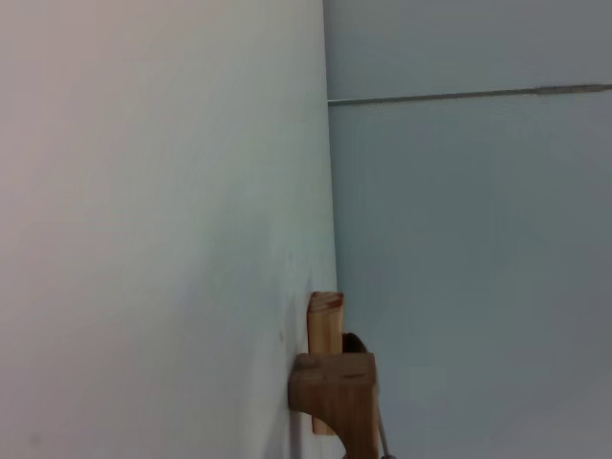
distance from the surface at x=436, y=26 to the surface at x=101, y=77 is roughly 17.5 inches
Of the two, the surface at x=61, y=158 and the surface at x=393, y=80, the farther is the surface at x=393, y=80.
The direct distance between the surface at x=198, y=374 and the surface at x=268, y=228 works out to 3.3 inches.
